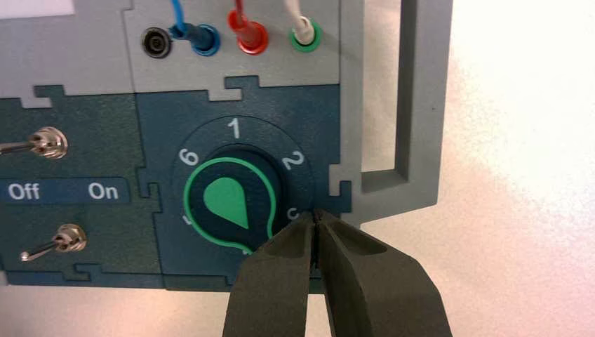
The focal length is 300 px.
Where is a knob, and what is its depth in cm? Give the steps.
Position in the image: (227, 202)
Edge pixels: (184, 188), (277, 207)
Apparent size = sqrt((277 - 184)^2 + (207 - 188)^2) = 95 px
Real size ≈ 4.1 cm
Distance = focal length * real size / apparent size = 300 * 4.1 / 95 = 12.9 cm
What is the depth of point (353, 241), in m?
0.099
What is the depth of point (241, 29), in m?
0.106
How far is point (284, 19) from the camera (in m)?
0.130
